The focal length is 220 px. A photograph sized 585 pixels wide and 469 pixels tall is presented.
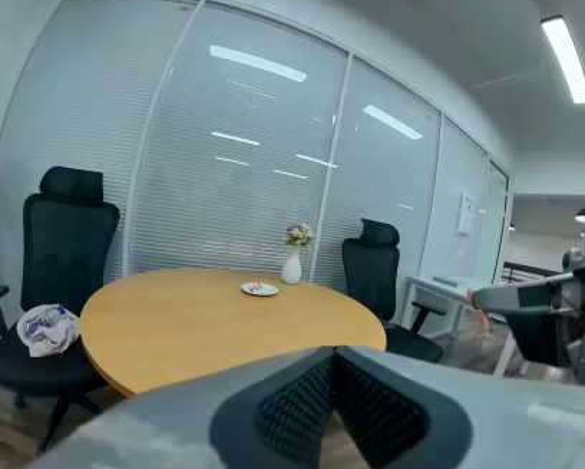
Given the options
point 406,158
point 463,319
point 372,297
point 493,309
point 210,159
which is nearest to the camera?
point 493,309

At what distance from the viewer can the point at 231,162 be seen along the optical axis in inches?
46.35

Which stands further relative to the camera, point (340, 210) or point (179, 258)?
point (340, 210)

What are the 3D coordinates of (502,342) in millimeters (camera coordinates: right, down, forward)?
(2489, 1342, 1722)

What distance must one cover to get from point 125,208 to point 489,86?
3.862 m

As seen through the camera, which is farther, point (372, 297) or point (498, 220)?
point (498, 220)

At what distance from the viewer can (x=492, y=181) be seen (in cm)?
209.8

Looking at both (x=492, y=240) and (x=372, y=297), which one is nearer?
(x=372, y=297)

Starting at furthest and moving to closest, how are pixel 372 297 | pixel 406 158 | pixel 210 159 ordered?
pixel 406 158
pixel 372 297
pixel 210 159

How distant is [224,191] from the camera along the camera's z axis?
3.889 feet

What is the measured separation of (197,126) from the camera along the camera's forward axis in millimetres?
1095

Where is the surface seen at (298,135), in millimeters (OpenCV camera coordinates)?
(29, -612, 1269)

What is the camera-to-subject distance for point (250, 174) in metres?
1.215

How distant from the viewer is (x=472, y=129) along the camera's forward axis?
5.977ft

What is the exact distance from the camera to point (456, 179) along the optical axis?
176.1cm

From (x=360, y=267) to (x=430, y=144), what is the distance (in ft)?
4.417

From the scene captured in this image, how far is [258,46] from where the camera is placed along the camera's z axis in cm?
111.8

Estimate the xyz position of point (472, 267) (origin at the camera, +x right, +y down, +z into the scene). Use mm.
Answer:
(2112, 402, 2021)

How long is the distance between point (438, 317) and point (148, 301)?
7.979 feet

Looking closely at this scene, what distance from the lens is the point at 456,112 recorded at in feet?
5.619

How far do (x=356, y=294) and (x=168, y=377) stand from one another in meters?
1.074

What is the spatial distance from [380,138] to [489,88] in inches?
88.36

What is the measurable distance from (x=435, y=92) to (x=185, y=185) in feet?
7.499
